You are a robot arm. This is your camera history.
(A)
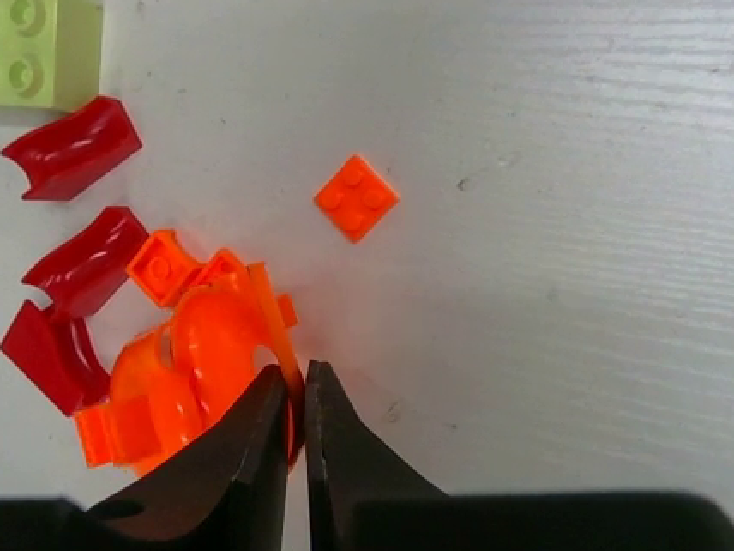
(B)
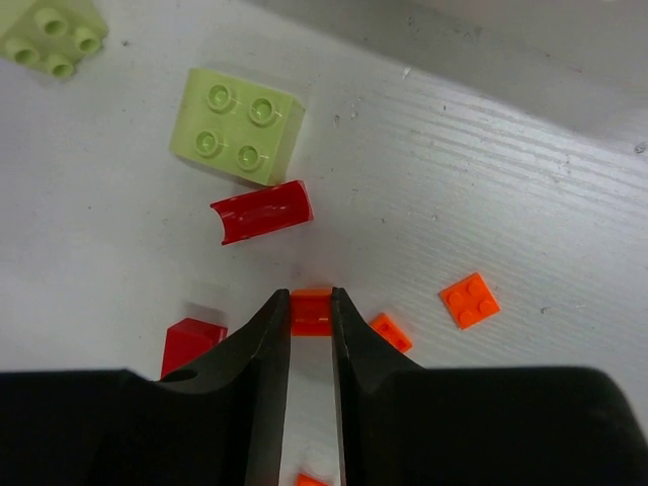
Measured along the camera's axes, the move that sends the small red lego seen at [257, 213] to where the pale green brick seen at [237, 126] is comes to 0.2 in to the left, 1.2 in up and 0.3 in back.
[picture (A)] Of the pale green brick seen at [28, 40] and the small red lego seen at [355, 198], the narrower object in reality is the small red lego.
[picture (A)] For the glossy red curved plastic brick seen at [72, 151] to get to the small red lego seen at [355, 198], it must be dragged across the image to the right.
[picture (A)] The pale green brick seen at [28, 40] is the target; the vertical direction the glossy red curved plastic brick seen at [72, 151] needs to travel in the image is up.
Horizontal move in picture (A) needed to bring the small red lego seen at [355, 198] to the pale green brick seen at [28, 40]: left.
